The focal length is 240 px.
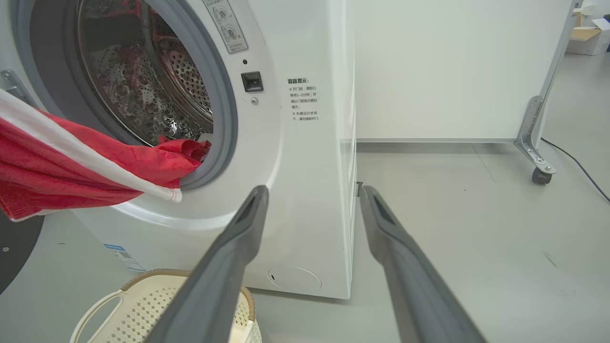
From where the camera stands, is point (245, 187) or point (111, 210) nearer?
point (245, 187)

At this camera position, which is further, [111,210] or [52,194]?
[111,210]

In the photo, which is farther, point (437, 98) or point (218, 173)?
point (437, 98)

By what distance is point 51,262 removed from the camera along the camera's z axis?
0.681 meters

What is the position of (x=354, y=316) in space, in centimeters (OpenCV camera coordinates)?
(10.3, 25.1, 46.3)

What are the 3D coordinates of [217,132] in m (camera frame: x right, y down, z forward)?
(-0.105, -0.071, 0.289)

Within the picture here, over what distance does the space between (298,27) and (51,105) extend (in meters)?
0.377

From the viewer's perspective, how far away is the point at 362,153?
3.133ft

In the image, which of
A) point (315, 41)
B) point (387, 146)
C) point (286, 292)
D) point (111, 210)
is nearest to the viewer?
point (315, 41)

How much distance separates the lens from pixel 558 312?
16.07 inches

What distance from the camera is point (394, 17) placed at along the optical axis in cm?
64.7

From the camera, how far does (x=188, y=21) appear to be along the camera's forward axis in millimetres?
220

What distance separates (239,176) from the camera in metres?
0.331

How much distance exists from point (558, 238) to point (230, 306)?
786 millimetres

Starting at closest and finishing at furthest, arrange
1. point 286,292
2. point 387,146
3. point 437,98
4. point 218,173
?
point 218,173 → point 286,292 → point 437,98 → point 387,146

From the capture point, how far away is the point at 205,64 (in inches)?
9.51

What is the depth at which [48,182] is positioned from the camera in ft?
0.754

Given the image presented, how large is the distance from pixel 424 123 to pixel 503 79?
244 mm

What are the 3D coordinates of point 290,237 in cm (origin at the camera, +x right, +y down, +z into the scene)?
(-2.0, 7.4, 36.8)

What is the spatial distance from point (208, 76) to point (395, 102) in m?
0.699

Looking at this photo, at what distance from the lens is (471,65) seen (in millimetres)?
676

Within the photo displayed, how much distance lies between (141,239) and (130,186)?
0.778 ft

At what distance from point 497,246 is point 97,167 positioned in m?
0.759
